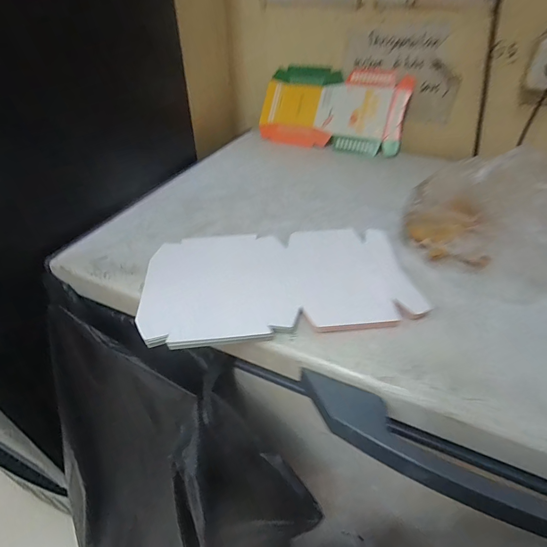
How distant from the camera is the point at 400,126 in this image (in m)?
0.758

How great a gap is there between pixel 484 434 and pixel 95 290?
0.473m

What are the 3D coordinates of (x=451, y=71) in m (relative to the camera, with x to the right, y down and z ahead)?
(0.355, -0.401, 0.696)

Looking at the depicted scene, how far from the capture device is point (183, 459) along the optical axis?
0.389m

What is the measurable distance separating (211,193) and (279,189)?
0.411 feet

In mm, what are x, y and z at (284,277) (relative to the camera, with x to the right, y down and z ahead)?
(14, 4, 445)

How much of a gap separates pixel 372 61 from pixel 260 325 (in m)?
0.672

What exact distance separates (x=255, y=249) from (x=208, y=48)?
2.100 ft

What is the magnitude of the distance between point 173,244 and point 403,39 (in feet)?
2.094

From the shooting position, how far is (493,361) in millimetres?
358

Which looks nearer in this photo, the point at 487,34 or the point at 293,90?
the point at 487,34

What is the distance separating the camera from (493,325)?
0.388m

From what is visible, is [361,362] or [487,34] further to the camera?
[487,34]

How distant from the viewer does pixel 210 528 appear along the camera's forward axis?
1.161 feet

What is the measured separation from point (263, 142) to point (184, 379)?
58.8 centimetres

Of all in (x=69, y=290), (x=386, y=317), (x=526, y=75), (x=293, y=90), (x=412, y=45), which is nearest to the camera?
(x=386, y=317)

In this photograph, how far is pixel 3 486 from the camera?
3.284 feet

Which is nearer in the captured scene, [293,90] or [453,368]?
[453,368]

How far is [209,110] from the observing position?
3.009ft

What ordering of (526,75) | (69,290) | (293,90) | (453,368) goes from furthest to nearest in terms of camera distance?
(293,90) → (526,75) → (69,290) → (453,368)

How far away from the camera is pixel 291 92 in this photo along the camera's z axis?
815mm

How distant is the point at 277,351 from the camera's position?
1.252 ft

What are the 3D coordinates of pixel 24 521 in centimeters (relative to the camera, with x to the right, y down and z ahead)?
(-69.6, 69.2, 97.7)
